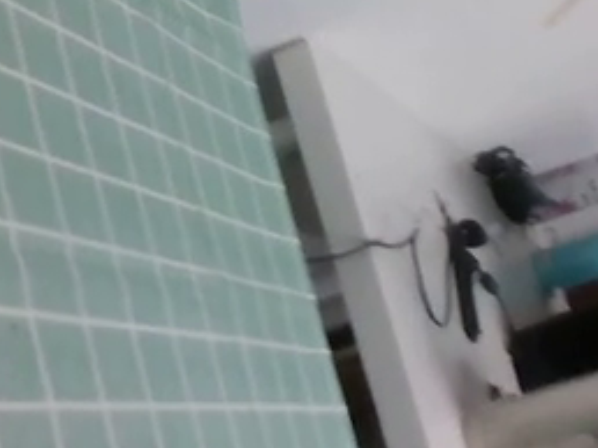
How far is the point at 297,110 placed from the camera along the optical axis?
40.43 inches

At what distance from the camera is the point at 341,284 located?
3.261 ft

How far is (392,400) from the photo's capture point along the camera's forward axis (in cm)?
96.1

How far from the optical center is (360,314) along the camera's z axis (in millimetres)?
984

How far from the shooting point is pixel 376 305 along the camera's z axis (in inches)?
38.56
